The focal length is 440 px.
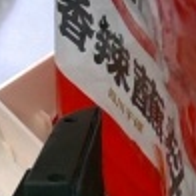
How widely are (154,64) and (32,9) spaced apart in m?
0.227

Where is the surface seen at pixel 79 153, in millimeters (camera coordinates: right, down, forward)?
(-3, 10, 83)

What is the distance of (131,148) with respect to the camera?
195 millimetres

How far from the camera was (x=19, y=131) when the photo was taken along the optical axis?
21.0 centimetres

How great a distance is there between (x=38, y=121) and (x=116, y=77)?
0.091 metres

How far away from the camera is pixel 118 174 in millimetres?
205

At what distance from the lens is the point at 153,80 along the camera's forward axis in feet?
0.497

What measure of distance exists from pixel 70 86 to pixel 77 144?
0.134 meters

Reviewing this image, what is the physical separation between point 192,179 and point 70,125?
0.045m

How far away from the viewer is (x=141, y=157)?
18.8cm

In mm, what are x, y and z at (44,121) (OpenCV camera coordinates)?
(-31, 14, 265)

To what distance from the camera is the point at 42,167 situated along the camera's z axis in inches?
3.08

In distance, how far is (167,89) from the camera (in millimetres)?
131

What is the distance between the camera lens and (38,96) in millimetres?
254

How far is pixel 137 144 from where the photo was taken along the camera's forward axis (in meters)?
0.189

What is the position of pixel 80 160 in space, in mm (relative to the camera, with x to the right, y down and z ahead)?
(-3, 12, 81)
